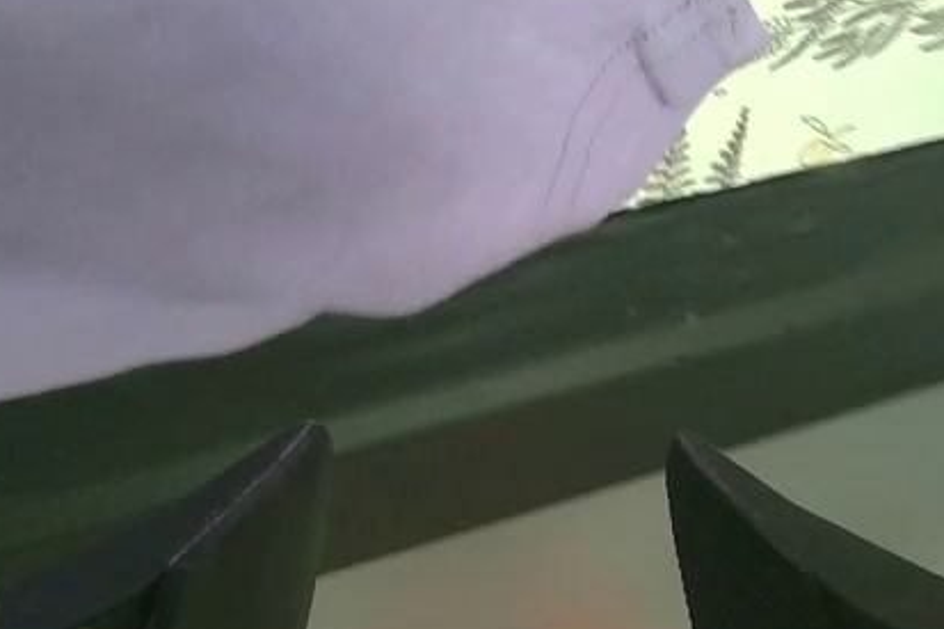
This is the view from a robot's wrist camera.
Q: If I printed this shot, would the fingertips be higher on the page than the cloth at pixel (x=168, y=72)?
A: No.
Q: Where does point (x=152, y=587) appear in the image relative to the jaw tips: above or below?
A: Point (x=152, y=587) appears below the jaw tips in the image.
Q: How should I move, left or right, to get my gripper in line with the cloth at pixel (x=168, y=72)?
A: Left!
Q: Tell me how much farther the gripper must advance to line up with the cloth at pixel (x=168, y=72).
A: Estimated 6.1 centimetres.
